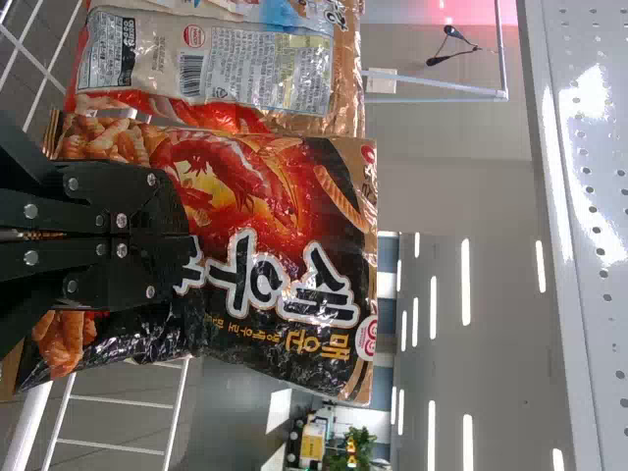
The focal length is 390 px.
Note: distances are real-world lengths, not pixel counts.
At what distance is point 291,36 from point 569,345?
28.0cm

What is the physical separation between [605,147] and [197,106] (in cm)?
30.3

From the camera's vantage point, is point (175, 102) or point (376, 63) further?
point (376, 63)

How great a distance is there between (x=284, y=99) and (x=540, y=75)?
0.21 metres

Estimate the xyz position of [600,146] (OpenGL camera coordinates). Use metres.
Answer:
(0.214, 0.066, -0.291)

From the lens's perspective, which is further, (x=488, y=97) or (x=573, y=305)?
(x=488, y=97)

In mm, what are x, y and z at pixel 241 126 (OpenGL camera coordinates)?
(-56, 79, -285)

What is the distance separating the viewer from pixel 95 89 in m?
0.25

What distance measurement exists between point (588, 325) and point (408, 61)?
1534mm

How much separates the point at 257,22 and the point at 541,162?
23.3 centimetres

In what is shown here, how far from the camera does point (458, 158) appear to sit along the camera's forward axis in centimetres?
138.6

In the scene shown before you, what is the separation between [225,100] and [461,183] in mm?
1389

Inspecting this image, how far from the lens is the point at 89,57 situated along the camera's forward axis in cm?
24.9

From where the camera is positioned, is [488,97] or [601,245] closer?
[601,245]

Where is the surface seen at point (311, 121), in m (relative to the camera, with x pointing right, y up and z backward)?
(-0.005, 0.081, -0.278)

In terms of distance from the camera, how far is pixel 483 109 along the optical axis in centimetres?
144.9

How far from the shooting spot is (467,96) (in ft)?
4.17

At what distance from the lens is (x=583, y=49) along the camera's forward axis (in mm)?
322

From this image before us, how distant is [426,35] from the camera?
1.61m

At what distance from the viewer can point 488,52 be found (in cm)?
154.8

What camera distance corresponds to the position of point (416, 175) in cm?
149.2
